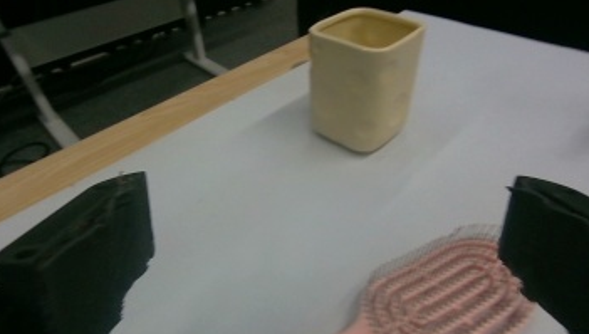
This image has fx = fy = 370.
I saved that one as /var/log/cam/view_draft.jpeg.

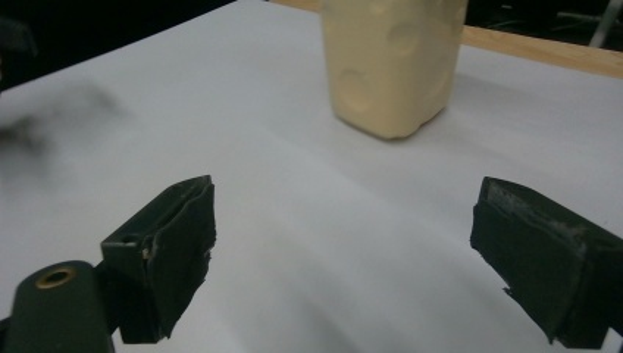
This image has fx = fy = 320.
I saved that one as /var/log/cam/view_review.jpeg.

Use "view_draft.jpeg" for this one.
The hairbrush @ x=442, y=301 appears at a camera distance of two hundred twenty-nine millimetres.
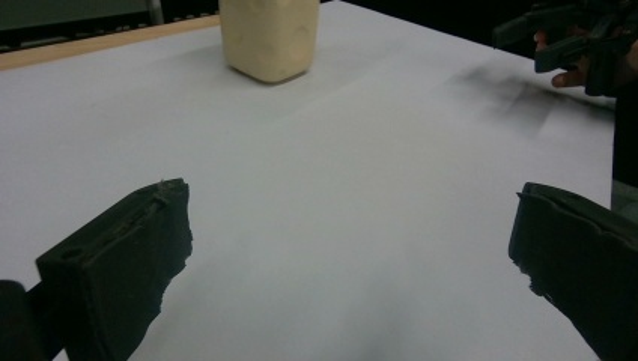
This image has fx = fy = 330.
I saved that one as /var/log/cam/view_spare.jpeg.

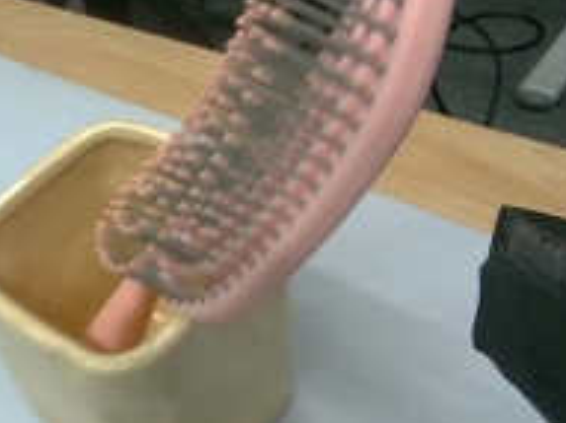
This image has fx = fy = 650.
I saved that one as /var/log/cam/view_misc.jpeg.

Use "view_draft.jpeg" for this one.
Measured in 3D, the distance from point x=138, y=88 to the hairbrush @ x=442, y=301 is one thousand eight hundred seventeen millimetres.
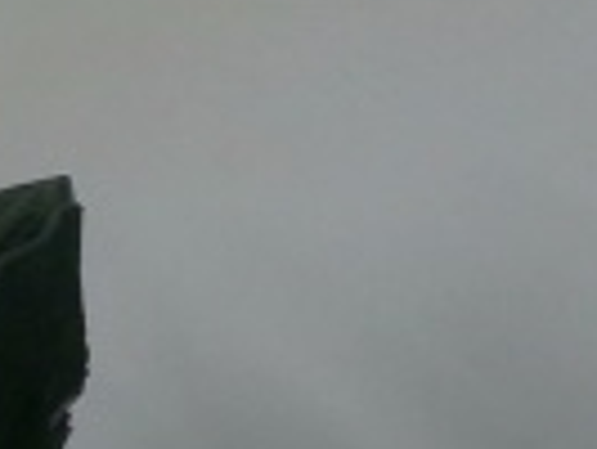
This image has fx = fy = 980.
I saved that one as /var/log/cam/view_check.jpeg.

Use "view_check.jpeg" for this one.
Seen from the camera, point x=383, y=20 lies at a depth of two hundred eighteen millimetres.
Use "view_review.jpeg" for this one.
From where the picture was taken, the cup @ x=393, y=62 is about two hundred two millimetres away.
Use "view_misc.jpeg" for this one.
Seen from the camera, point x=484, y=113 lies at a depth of one thousand three hundred fifty-four millimetres.
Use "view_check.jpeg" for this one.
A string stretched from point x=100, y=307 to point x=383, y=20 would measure ninety-one millimetres.
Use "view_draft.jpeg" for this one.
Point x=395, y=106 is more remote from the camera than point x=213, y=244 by fifty-three millimetres.
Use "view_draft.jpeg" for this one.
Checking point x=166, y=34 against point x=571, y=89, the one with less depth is point x=571, y=89.
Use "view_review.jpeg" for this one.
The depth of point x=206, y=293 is one hundred eighty-five millimetres.
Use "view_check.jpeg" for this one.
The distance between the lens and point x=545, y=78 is one hundred ninety-eight millimetres.
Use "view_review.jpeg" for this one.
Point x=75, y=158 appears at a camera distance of three hundred three millimetres.
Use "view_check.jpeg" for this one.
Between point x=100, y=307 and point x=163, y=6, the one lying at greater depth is point x=163, y=6.
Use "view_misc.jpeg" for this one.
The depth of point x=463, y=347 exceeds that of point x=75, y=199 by sixty-two millimetres.
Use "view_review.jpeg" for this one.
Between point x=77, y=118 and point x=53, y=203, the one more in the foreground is point x=53, y=203.
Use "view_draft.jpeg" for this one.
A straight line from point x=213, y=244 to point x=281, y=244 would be fifty-three millimetres long.
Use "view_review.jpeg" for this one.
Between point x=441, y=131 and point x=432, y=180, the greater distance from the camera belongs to point x=441, y=131.
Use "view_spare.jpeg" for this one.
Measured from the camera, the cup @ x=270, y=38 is three hundred eleven millimetres away.
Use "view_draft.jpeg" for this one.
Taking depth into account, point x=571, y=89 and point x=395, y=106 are two hundred sixty-five millimetres apart.
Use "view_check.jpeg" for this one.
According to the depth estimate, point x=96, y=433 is one hundred fifty-nine millimetres from the camera.
